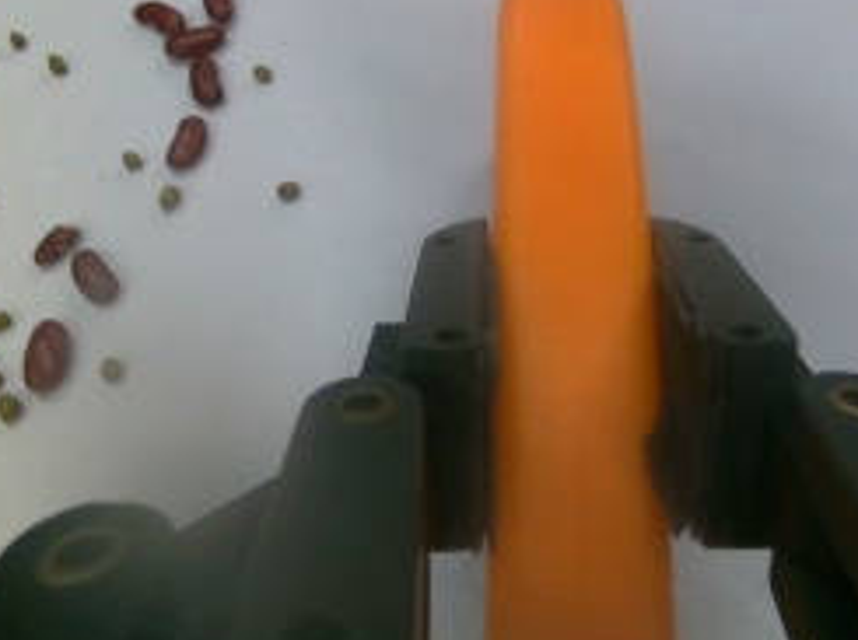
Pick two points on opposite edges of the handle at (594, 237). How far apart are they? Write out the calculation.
True size ~ 2.0 cm
Edges: (488, 237), (653, 237)
Apparent size = 653 - 488 = 165 px
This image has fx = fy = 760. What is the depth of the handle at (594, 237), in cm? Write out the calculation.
Distance from the camera = focal length * true size / apparent size = 760 * 2.0 / 165 = 9.2 cm
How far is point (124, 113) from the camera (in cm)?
19.9
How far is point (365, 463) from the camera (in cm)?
6.2
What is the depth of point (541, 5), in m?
0.098
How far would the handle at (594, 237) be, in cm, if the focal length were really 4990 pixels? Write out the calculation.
Distance from the camera = focal length * true size / apparent size = 4990 * 2.0 / 165 = 60.5 cm
